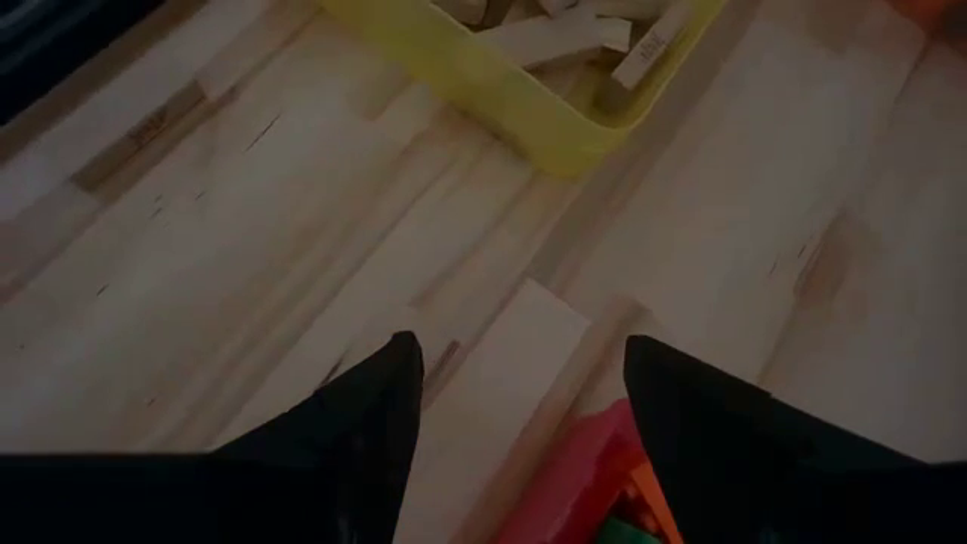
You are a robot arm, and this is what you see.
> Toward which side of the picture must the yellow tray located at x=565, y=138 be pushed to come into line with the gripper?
left
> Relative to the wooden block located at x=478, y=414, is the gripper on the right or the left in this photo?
right
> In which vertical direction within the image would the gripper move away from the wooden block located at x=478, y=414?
up
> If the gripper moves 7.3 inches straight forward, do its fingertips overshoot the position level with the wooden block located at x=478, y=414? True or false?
true
